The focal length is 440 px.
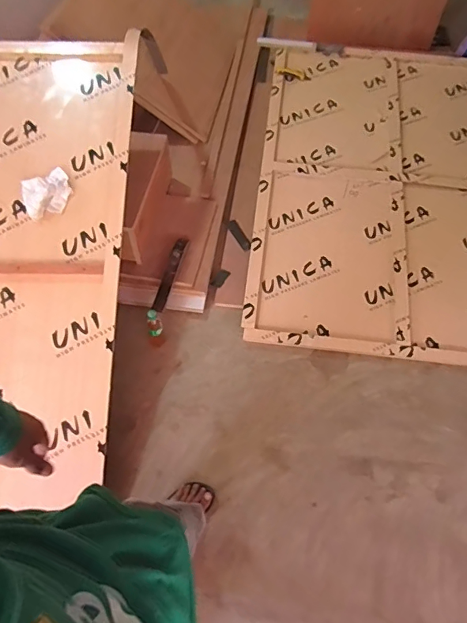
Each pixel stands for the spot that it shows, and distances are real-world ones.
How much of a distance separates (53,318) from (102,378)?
249 mm

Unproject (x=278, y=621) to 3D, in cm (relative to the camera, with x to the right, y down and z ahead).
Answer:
(12.0, 83.1, 118.6)

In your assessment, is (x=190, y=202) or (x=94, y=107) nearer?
(x=94, y=107)

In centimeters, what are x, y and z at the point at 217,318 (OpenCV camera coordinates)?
(-6.4, 2.6, 171.7)

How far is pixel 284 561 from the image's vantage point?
1.26m

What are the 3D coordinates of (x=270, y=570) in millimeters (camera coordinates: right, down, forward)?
(105, 733, 1255)

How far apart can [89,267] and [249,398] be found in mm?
687

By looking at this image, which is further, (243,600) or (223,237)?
(223,237)

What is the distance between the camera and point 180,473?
1393mm

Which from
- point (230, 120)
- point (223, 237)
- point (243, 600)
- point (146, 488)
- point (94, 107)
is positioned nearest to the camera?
point (243, 600)

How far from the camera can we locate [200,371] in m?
1.54

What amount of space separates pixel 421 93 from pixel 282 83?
0.69 meters

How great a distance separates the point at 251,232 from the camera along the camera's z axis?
1849 millimetres

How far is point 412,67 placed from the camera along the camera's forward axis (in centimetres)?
227.5

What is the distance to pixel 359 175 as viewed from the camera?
1.99 meters

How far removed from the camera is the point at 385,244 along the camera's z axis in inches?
71.81

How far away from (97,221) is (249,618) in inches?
49.26

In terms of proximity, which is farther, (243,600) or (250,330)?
(250,330)

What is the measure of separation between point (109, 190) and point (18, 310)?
487 mm

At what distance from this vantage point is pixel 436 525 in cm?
131.8

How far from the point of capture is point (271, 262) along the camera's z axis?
1.79 m

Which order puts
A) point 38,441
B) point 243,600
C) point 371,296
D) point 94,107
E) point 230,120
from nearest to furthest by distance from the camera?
point 38,441 < point 243,600 < point 94,107 < point 371,296 < point 230,120

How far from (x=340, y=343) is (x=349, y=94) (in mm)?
1319
